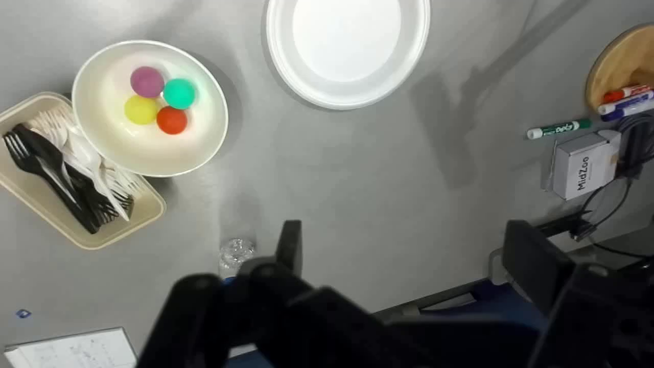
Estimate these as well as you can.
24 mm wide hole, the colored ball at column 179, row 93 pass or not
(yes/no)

no

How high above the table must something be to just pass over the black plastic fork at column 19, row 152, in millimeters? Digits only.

23

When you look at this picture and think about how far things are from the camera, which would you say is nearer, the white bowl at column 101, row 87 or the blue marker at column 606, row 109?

white bowl

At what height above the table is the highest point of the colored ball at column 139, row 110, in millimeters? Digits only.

37

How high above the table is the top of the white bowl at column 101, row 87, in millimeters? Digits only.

59

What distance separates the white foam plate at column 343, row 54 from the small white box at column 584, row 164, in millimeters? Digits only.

493

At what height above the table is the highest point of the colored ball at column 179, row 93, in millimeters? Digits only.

44

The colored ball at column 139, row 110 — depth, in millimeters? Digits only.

487

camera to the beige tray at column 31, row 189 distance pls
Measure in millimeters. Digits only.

520

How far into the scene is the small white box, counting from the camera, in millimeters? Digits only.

684

